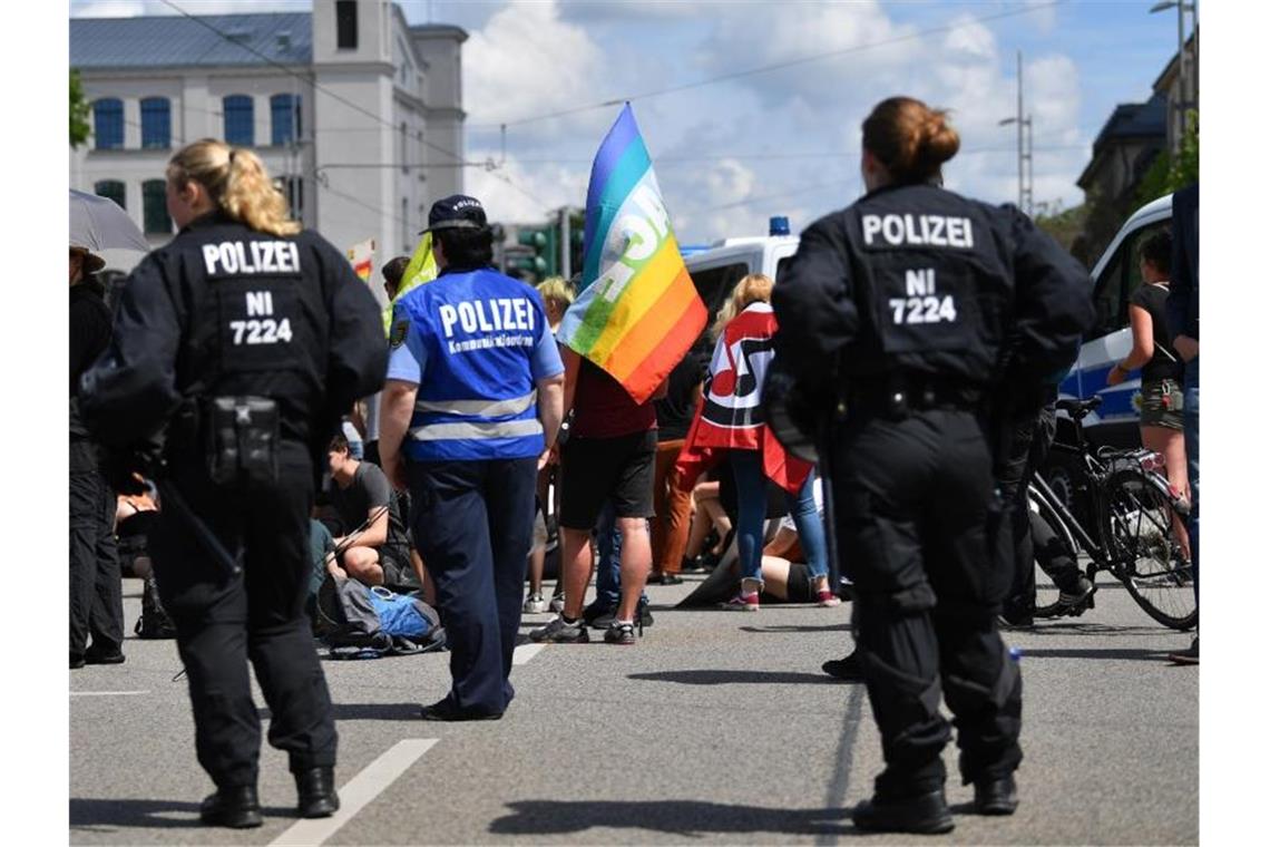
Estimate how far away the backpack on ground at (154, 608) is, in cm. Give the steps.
Edge pixels: (144, 577), (169, 639)
Real span ≈ 33.7 cm
Span in the image = √((169 - 144)² + (639 - 577)²) = 67 px
Focal length ≈ 2280 px
Depth = focal length × real span / span in the image = 2280 × 33.7 / 67 = 1146.8 cm
